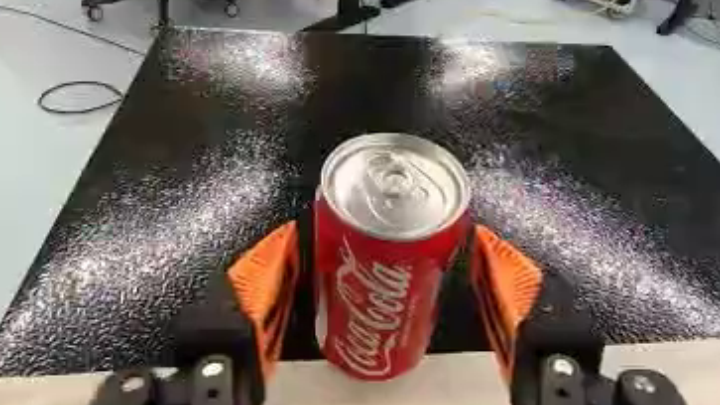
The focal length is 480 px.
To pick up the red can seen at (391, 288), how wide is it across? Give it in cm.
5.2 cm

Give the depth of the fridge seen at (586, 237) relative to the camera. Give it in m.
0.302 m

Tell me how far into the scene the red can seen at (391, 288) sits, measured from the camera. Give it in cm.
16.8 cm

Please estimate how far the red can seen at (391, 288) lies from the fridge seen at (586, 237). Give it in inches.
7.2 in

